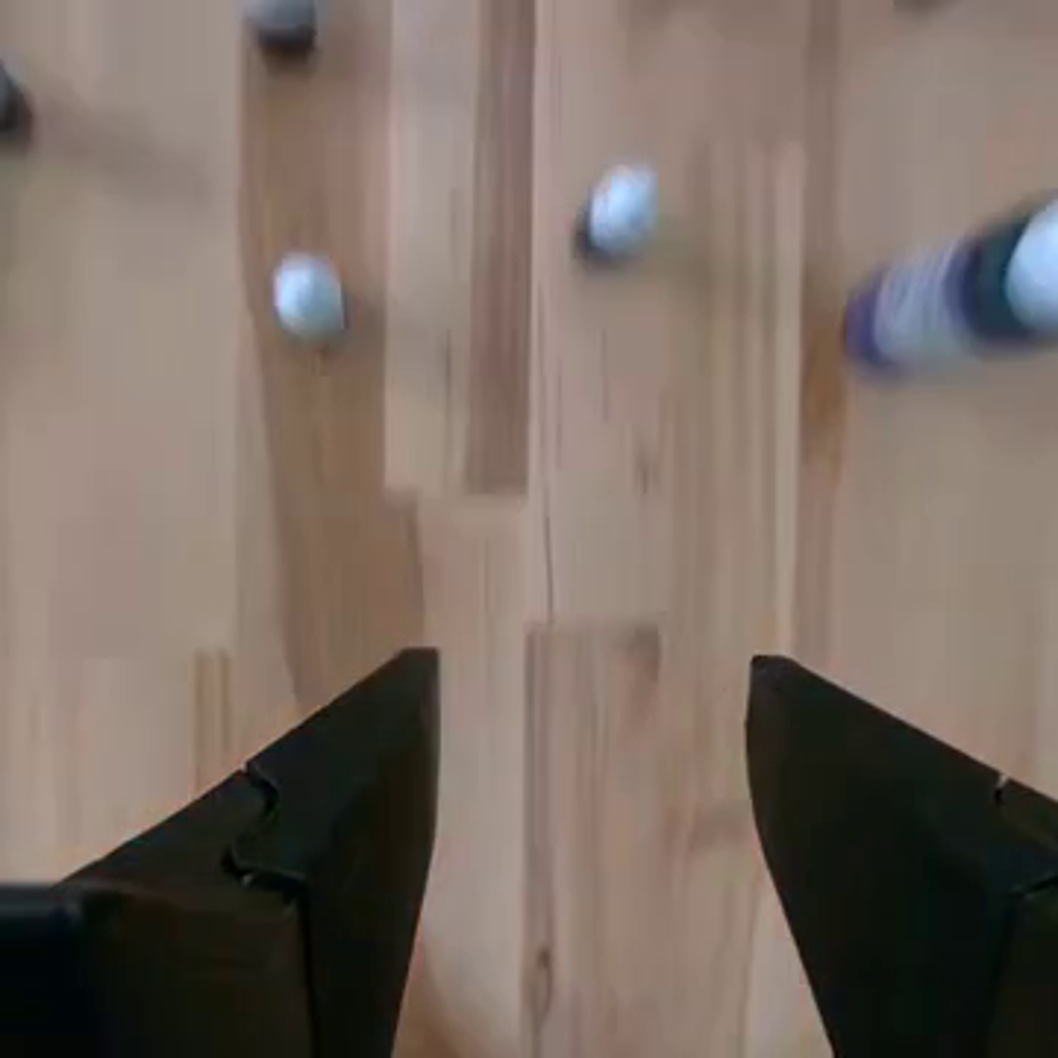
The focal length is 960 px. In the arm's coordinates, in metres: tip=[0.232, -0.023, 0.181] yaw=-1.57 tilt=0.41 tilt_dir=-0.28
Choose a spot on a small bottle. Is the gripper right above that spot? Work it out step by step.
Small bottle: at (1041, 277)
Where the gripper would land: (486, 626)
Gap right in the picture ≈ 0.122 m
Gap up in the picture ≈ 0.084 m
Picture right, in the arm's axes = (cos(yaw), sin(yaw)) = (cos(-1.57), sin(-1.57)) = (0.001, -1.000)
Picture up, in the arm's axes = (-sin(yaw), cos(yaw)) = (1.000, 0.001)
Move = gap right * picture right + gap up * picture up = 0.122 * (0.001, -1.000) + 0.084 * (1.000, 0.001) = (0.084, -0.122) m
Target = tip + move = (0.232, -0.023) + (0.084, -0.122) = (0.316, -0.145) m
Distance to move = sqrt(0.084^2 + (-0.122)^2) = 0.148 m
Lined up (within 0.02 m)? 0.148 >= 0.02, so no
